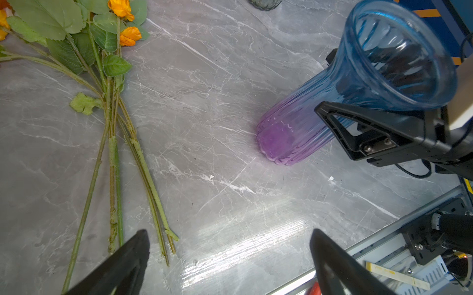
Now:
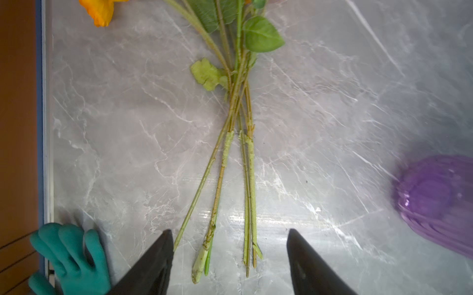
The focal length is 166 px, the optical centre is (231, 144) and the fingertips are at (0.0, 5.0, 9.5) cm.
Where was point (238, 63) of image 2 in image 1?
[105, 87]
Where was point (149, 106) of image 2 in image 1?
[30, 145]
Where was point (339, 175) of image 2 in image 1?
[217, 145]
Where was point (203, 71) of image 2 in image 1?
[80, 102]
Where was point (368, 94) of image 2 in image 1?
[214, 88]
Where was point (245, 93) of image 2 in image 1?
[120, 107]
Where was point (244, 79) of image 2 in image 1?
[115, 97]
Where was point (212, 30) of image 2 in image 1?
[80, 71]
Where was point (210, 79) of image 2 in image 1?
[87, 106]
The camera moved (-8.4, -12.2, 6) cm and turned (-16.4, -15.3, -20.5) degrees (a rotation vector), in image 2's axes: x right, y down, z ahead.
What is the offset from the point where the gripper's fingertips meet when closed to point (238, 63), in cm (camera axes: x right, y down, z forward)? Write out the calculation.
Same point in image 1: (105, 87)
Lens distortion: small
Without the rotation = (105, 87) rotated by (16.4, 15.3, 20.5) degrees = (184, 3)
Parallax in y = 3 − 63 = -60 px
Pixels from centre = 3 − 144 = -141 px
Depth = (focal length × move down − pixels from centre × move ahead) / parallax = (166 × (-12.2) − (-141) × 6) / (-60) = (-2025.2 − (-846)) / (-60) = -1179.2 / (-60) = 19.7 cm
Right of the camera ≈ 0.8 cm
Down from the camera ≈ -9.1 cm
From the fingertips = (right, down, depth) − fingertips = (0.8, -9.1, 19.7) − (0.0, 5.0, 9.5) = (0.8, -14.1, 10.2) cm
Between the fingers? no
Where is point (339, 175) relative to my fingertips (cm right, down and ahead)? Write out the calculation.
Same point in image 1: (217, 145)
Lens distortion: small
Without the rotation = (217, 145) rotated by (16.4, 15.3, 20.5) degrees = (271, 100)
Parallax in y = 100 − 175 = -75 px
Pixels from centre = 100 − 144 = -44 px
Depth = (focal length × move down − pixels from centre × move ahead) / parallax = (166 × (-12.2) − (-44) × 6) / (-75) = (-2025.2 − (-264)) / (-75) = -1761.2 / (-75) = 23.5 cm
Right of the camera ≈ 15.4 cm
Down from the camera ≈ 4.1 cm
From the fingertips = (right, down, depth) − fingertips = (15.4, 4.1, 23.5) − (0.0, 5.0, 9.5) = (15.4, -0.9, 14.0) cm
Between the fingers? no
